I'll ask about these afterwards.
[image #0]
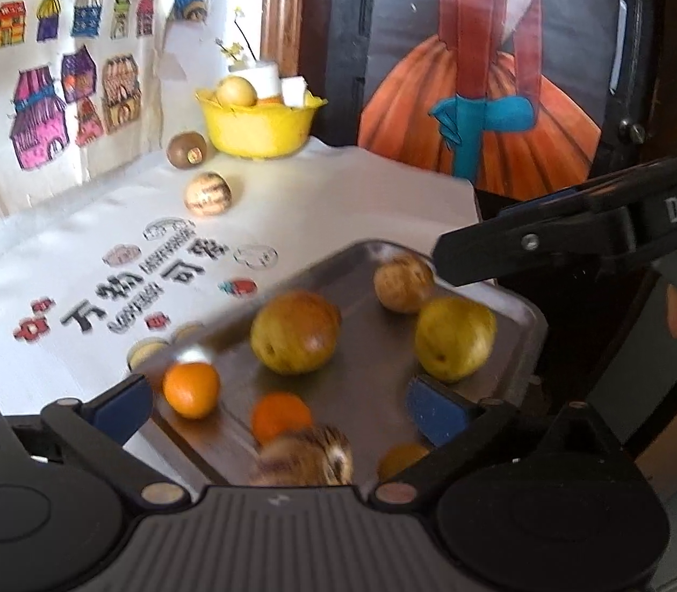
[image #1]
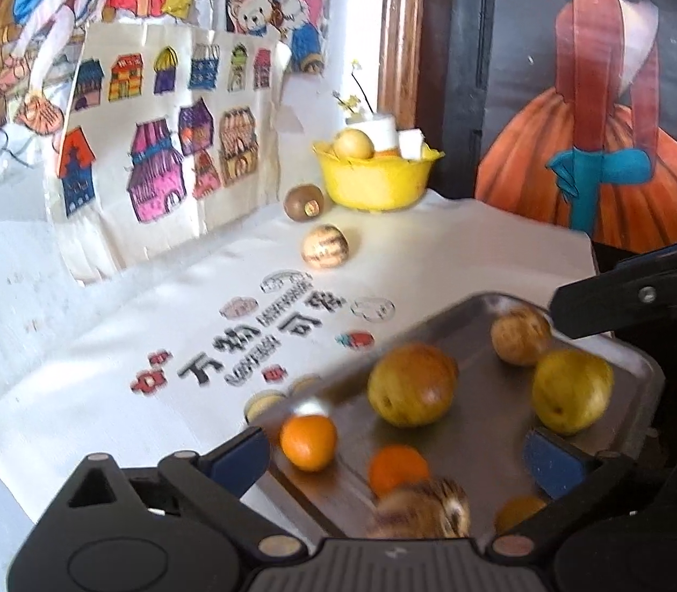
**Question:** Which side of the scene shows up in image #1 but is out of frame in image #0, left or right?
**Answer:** left

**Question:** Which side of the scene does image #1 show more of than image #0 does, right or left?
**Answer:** left

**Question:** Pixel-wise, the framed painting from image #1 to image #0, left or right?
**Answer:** left

